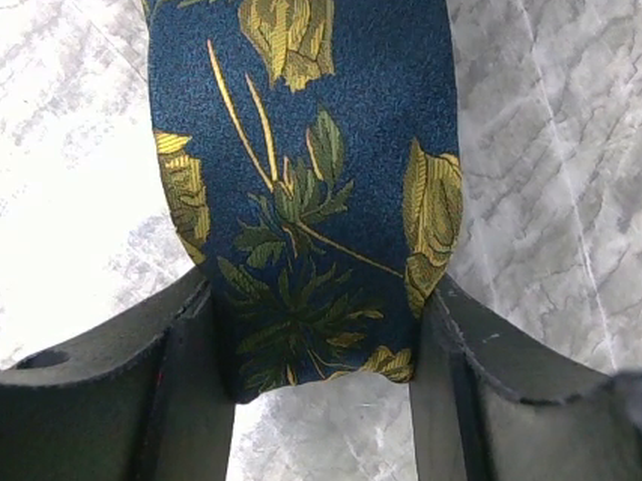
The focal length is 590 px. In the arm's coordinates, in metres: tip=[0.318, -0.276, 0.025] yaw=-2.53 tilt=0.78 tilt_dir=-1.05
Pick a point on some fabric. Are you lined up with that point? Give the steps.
Fabric: pixel (302, 83)
Where the gripper would land if lowered straight down: (329, 255)
Offset right in the picture ≈ -0.006 m
Offset up in the picture ≈ 0.040 m
Picture right, in the arm's axes = (cos(yaw), sin(yaw)) = (cos(-2.53), sin(-2.53)) = (-0.819, -0.574)
Picture up, in the arm's axes = (-sin(yaw), cos(yaw)) = (0.574, -0.819)
Move = offset right * picture right + offset up * picture up = -0.006 * (-0.819, -0.574) + 0.040 * (0.574, -0.819) = (0.028, -0.029) m
Target = tip + move = (0.318, -0.276) + (0.028, -0.029) = (0.346, -0.305) m
Length of the move = sqrt(0.028^2 + (-0.029)^2) = 0.040 m
Lined up (within 0.02 m)? 0.040 >= 0.02, so no
